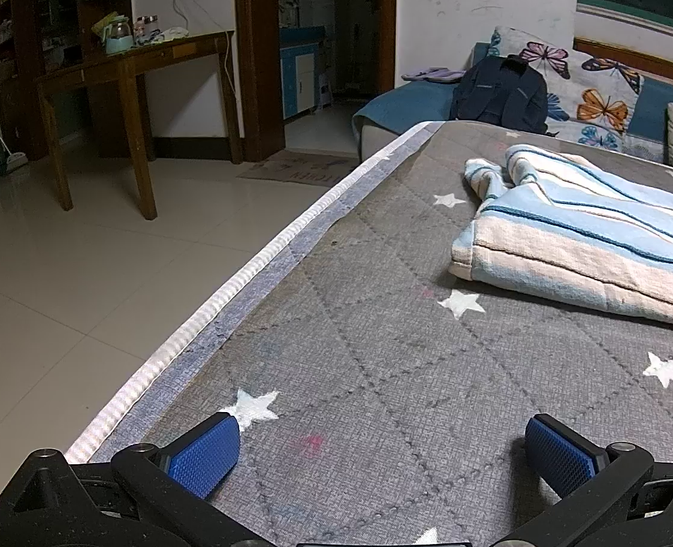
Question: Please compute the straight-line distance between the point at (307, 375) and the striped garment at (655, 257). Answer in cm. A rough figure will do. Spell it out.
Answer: nineteen centimetres

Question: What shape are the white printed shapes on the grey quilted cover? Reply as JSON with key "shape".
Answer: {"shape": "star"}

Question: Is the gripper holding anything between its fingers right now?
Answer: No, there is nothing held between the gripper's fingers.

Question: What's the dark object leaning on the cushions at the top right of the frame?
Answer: It's a dark backpack.

